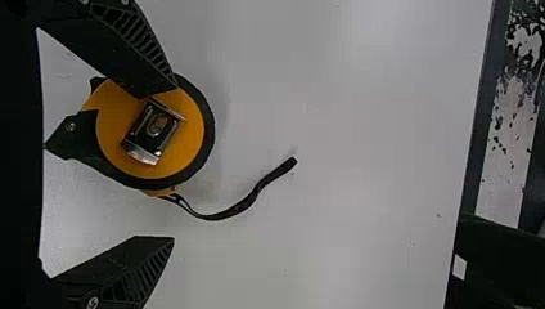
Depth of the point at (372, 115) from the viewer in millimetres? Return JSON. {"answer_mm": 256}
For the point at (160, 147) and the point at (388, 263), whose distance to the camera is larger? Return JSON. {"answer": "point at (388, 263)"}
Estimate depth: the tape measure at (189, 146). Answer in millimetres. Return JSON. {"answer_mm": 164}
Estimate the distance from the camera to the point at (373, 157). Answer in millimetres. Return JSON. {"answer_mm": 262}
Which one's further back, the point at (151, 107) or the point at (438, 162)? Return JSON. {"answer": "point at (438, 162)"}
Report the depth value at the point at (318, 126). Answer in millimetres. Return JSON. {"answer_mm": 238}
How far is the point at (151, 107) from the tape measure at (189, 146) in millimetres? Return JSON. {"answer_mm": 30}
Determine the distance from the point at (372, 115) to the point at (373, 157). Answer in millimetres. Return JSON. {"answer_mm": 40}
